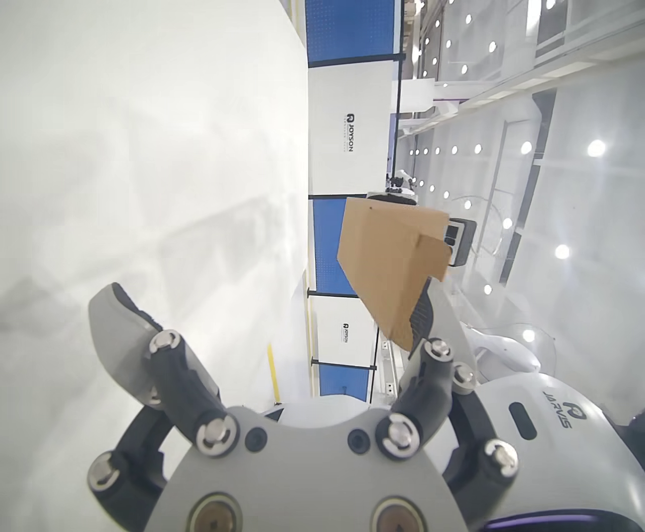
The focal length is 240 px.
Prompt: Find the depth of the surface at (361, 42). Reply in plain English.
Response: Depth: 7.4 ft.

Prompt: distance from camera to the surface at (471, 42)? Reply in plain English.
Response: 14.6 ft.

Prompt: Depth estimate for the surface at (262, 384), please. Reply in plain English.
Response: Looks like 6.7 ft.

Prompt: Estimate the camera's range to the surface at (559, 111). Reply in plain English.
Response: I'd estimate 11.0 ft.

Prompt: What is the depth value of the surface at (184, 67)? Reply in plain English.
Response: I'd estimate 0.6 ft.

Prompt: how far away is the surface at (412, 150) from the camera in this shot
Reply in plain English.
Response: Depth: 20.9 ft.

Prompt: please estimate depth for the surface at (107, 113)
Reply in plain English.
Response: Approximately 0.4 ft.

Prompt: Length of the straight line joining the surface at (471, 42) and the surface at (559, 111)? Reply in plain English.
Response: My estimate is 8.2 ft.

